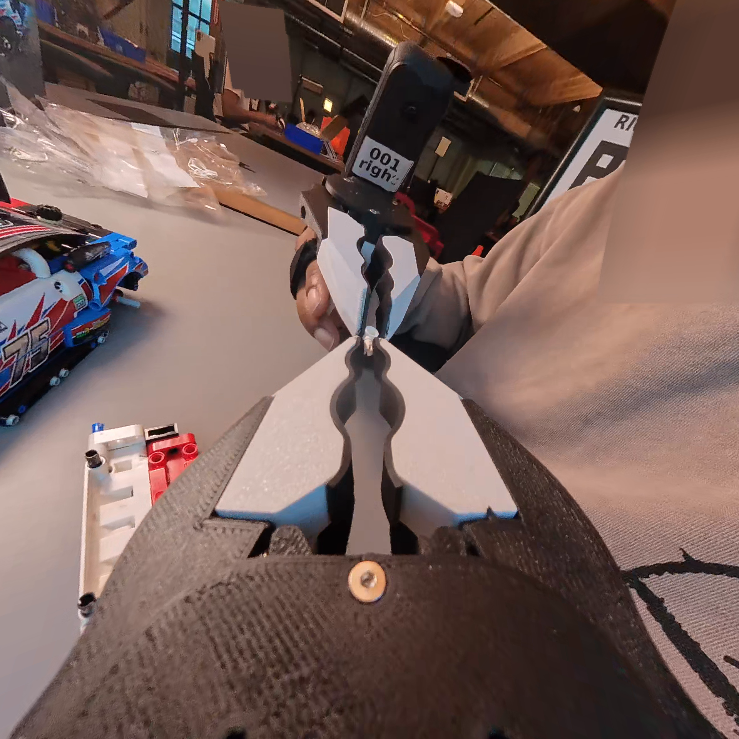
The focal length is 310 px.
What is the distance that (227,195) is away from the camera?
0.581 meters

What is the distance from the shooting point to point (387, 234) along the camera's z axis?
0.224m

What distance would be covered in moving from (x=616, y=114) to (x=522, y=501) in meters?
0.806

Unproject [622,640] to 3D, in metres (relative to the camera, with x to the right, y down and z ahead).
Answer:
(0.039, 0.041, 0.047)

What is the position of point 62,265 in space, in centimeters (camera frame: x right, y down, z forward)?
(-19.8, -6.7, 20.0)

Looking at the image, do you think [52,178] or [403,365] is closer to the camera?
[403,365]

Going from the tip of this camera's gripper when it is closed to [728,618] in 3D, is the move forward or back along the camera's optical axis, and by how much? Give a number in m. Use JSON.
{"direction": "back", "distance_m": 0.037}

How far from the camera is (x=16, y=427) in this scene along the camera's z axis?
6.39 inches

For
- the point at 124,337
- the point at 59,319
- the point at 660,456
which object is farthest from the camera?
the point at 124,337

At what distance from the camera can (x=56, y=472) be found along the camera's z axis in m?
0.154

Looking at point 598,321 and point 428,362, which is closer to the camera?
point 598,321

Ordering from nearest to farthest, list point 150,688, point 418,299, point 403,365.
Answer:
point 150,688, point 403,365, point 418,299

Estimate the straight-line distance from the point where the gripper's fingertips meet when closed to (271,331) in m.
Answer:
0.206

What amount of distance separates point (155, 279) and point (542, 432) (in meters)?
0.377

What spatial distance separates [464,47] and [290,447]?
677.6 cm

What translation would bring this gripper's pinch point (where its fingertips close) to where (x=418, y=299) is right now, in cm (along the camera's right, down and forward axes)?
(6.0, -7.1, 22.5)

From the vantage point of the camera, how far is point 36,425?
16.7 centimetres

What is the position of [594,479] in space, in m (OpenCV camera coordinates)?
(0.124, 0.061, 0.170)

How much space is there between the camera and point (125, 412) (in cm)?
19.3

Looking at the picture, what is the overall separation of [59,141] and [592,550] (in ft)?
2.126

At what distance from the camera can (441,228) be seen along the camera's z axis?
136.2cm

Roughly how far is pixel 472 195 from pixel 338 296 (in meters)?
1.380

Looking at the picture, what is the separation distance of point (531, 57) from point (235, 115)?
445.3 centimetres

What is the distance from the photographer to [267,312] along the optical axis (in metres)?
0.356

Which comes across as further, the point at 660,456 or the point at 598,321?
the point at 598,321

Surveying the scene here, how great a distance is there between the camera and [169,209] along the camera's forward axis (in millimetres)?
479

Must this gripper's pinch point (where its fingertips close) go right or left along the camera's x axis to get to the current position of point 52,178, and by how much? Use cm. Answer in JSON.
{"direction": "left", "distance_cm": 39.3}
